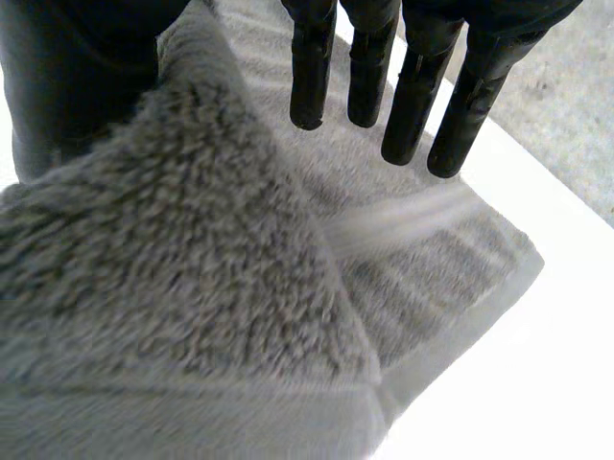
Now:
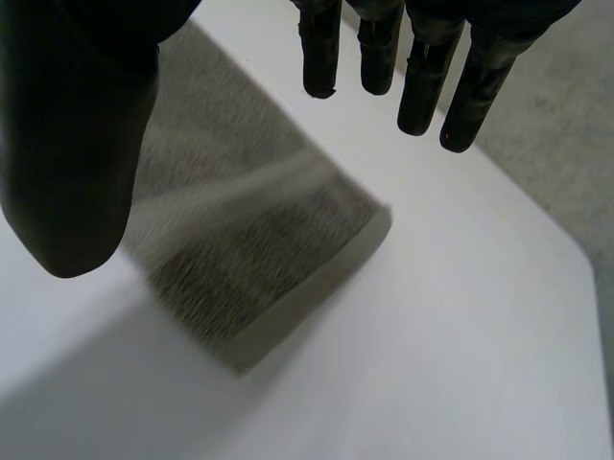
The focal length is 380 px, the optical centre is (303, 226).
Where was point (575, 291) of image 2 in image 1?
out of view
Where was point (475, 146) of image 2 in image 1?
[599, 215]
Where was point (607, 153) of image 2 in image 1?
out of view
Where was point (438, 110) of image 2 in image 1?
[552, 172]
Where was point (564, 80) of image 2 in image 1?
out of view
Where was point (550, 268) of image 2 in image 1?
out of view
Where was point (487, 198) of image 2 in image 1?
out of view
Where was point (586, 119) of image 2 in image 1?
out of view
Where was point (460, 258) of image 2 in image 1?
out of view
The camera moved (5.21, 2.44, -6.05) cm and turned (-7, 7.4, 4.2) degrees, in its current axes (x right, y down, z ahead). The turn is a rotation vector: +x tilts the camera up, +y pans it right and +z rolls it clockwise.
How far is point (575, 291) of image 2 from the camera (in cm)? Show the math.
In image 1: out of view, so can't triangulate
Depth ~ 50.0 cm
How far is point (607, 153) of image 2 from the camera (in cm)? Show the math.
In image 1: out of view, so can't triangulate
Depth ~ 53.2 cm
